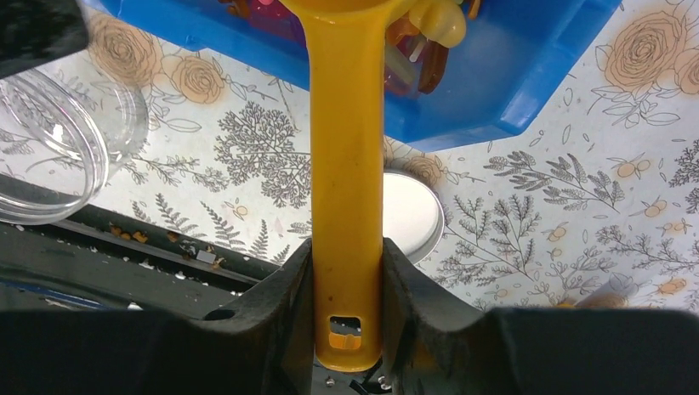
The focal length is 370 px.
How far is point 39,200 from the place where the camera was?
0.820 feet

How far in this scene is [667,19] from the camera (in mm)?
197

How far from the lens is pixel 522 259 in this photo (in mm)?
286

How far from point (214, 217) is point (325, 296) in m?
0.17

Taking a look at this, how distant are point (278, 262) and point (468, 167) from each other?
0.16m

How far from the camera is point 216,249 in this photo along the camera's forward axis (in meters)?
0.29

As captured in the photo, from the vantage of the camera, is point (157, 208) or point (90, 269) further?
point (90, 269)

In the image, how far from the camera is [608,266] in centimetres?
29.2

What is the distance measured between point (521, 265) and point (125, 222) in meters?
0.31

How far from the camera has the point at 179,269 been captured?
29.1 cm

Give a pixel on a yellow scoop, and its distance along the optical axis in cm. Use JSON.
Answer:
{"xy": [347, 138], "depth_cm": 11.1}

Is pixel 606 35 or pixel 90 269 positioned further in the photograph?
pixel 90 269

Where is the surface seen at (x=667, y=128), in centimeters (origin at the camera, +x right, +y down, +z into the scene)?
(20.1, -4.4, 23.0)

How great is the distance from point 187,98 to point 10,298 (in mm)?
238

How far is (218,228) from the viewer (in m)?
0.27

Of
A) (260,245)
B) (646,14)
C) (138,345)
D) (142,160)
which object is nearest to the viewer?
(138,345)

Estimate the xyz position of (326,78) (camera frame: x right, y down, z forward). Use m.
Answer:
(-0.007, -0.035, 0.109)

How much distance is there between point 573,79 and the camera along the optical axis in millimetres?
213
